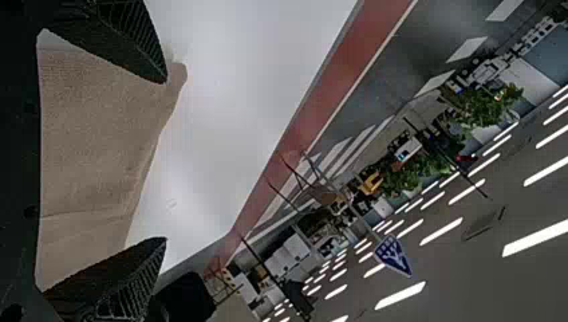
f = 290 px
Q1. farther from camera: the spot at pixel (476, 106) than the floor at (462, 285)?
1) No 2) Yes
A1. 2) Yes

Q2. camera to the blue sign at (390, 254) distance pls
1) 120.0 feet 2) 11.3 feet 3) 24.9 feet 4) 54.7 feet
A2. 2) 11.3 feet

Q3. Measure the spot at pixel (269, 152) to the blue sign at (390, 254), straight line.
1) 3.7 feet 2) 6.2 feet 3) 2.2 feet 4) 10.5 feet
A3. 4) 10.5 feet

Q4. The spot at pixel (403, 207) or the spot at pixel (269, 152): which one is nearer the camera?
1) the spot at pixel (403, 207) 2) the spot at pixel (269, 152)
A4. 2) the spot at pixel (269, 152)

Q5. Depth estimate for the spot at pixel (543, 132), please.
1) 81.8 feet 2) 22.9 feet 3) 154.5 feet 4) 43.3 feet
A5. 2) 22.9 feet

Q6. Please identify which of the spot at pixel (326, 138) and the spot at pixel (549, 126) is nearest the camera.
1) the spot at pixel (326, 138) 2) the spot at pixel (549, 126)
A6. 1) the spot at pixel (326, 138)

Q7. depth of the spot at pixel (395, 287)
1) 11.5 feet 2) 7.3 feet 3) 18.0 feet
A7. 3) 18.0 feet

